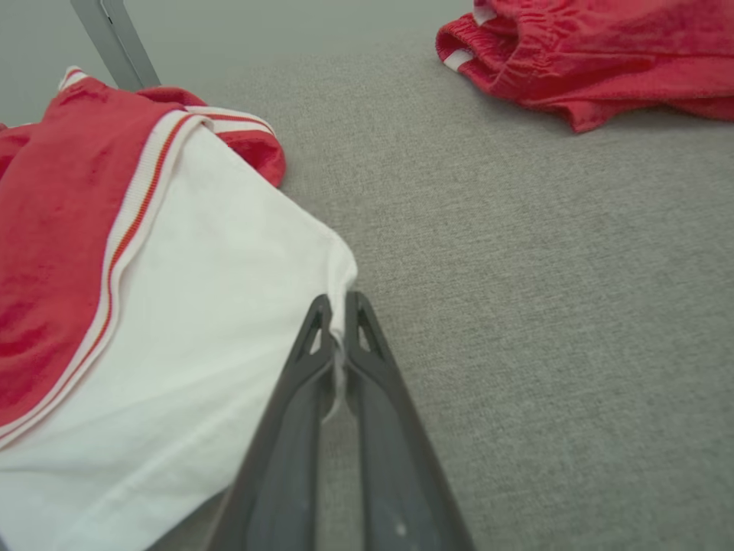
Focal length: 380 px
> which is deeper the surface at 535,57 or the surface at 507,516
surface at 535,57
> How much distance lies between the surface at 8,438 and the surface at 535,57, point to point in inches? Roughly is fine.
11
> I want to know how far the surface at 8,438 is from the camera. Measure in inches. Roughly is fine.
4
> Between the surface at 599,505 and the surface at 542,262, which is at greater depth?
surface at 542,262
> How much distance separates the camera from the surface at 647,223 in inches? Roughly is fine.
7
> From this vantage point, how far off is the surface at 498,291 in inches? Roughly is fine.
6
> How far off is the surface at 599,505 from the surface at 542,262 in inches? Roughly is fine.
3
